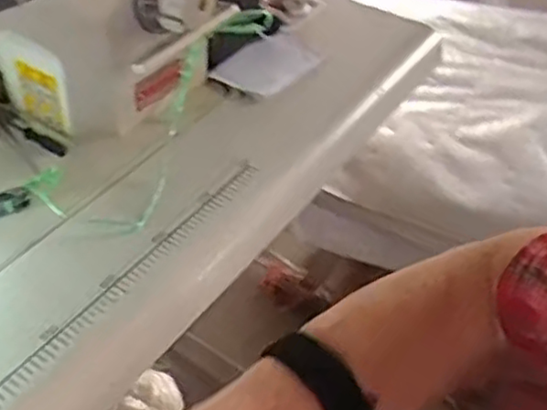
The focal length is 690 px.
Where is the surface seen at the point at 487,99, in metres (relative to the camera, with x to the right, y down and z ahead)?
(0.271, -0.135, 0.890)

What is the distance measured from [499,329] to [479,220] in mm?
420

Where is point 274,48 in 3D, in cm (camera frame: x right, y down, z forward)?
(0.1, -14.8, 64.7)

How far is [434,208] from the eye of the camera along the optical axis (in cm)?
76.6

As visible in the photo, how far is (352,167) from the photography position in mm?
787

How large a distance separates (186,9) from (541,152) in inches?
18.69

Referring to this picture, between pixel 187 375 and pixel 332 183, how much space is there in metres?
0.492

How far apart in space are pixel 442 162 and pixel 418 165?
0.027m

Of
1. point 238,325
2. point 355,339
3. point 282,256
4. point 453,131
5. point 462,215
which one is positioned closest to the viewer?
point 355,339

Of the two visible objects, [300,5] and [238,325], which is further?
[238,325]

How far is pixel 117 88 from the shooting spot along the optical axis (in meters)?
0.527

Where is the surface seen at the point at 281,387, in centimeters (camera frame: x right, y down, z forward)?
(0.3, 8.5, 32.5)

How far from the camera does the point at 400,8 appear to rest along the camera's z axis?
3.706 ft

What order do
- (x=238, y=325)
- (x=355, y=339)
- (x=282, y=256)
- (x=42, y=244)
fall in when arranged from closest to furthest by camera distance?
(x=355, y=339) < (x=42, y=244) < (x=238, y=325) < (x=282, y=256)

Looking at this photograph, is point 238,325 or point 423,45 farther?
point 238,325

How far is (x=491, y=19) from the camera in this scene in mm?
1006

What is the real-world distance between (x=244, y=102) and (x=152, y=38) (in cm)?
10.7

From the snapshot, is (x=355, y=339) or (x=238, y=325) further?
(x=238, y=325)

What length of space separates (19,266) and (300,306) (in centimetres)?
85.9

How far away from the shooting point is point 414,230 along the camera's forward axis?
0.764 metres

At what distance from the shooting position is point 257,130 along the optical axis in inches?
23.03

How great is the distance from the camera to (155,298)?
0.451 meters

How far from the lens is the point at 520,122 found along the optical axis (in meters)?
0.846
